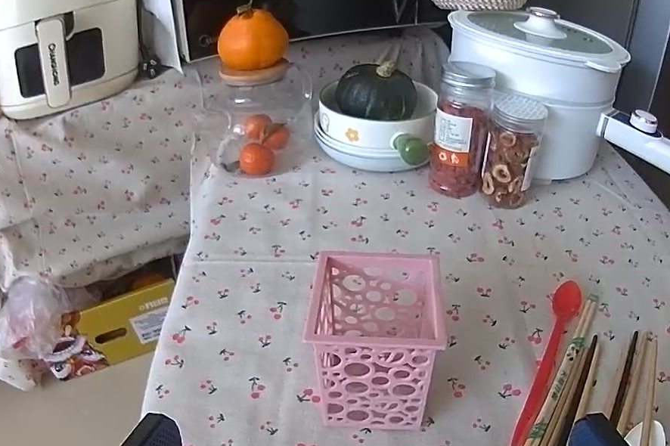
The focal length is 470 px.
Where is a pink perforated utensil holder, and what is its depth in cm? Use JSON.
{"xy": [389, 363], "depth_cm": 26.5}
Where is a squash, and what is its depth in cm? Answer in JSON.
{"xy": [381, 94], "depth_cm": 51.7}
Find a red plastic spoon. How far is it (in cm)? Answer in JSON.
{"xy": [566, 301], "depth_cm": 40.8}
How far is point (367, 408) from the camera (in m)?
0.301
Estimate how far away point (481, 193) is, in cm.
53.0
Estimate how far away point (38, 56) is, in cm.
43.7
